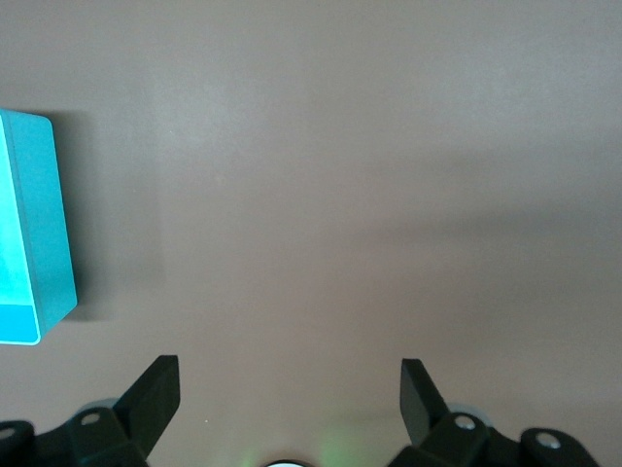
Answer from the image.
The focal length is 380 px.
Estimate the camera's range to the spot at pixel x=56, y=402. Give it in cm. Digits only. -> 67.1
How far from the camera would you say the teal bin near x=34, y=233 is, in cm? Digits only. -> 51.0
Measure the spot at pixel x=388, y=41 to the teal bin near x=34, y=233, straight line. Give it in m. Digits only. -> 0.548
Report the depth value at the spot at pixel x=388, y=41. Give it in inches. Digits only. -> 19.9
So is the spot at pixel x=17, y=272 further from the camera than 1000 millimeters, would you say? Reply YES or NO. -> NO
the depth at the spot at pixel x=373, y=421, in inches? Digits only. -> 26.3
